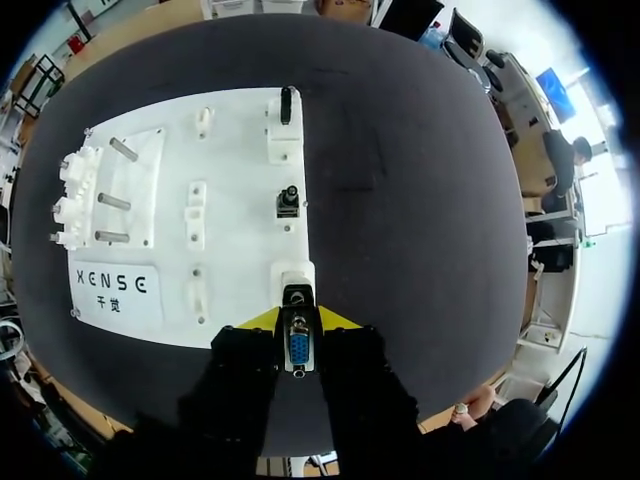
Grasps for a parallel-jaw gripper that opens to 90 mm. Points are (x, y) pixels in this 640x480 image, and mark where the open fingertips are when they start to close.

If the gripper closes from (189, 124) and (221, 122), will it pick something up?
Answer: Yes

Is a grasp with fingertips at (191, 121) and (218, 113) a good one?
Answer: Yes

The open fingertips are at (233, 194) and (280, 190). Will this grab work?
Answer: No

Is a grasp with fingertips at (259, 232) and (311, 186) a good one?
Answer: Yes

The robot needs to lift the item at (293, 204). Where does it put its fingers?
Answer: [[263, 208], [310, 207]]

